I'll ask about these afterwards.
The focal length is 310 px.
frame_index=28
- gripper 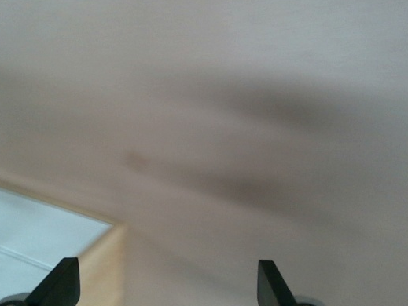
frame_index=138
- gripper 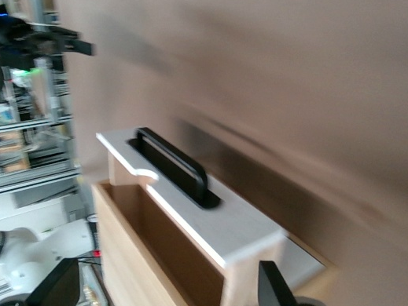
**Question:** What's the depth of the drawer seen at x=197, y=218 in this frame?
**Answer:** That's 296 mm.

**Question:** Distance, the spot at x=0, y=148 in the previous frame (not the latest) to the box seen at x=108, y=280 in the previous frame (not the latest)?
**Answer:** Roughly 249 mm in a straight line.

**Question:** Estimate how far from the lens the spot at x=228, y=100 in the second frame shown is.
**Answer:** About 492 mm.

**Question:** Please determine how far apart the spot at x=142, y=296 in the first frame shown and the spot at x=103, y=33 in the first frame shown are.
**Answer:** My estimate is 354 mm.

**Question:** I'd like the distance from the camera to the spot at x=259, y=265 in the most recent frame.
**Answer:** Depth: 143 mm.

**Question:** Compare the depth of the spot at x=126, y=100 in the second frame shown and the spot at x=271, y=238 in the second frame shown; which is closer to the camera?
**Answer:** The spot at x=271, y=238 in the second frame shown, it seems.

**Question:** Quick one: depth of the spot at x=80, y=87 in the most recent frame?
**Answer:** Approximately 1203 mm.

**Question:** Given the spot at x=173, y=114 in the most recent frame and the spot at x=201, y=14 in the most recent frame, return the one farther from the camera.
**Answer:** I'd go with the spot at x=173, y=114 in the most recent frame.

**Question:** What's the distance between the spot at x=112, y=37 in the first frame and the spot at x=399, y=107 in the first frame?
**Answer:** My estimate is 293 mm.

